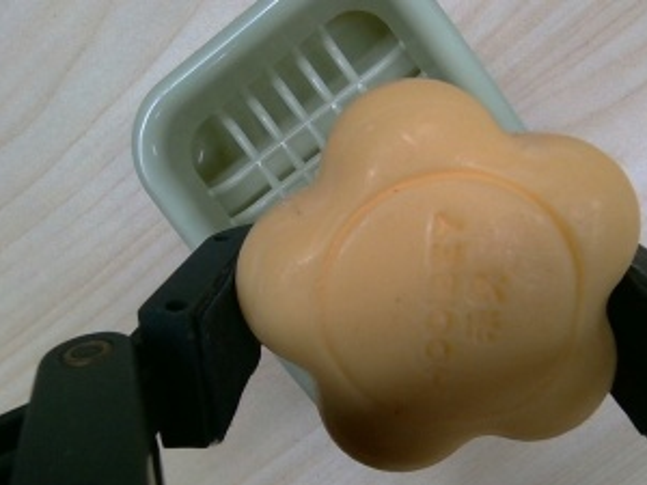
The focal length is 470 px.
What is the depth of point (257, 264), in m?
0.07
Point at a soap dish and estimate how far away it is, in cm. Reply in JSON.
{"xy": [236, 119], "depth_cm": 12.8}
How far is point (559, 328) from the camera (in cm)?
7.2
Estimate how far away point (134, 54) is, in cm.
14.3
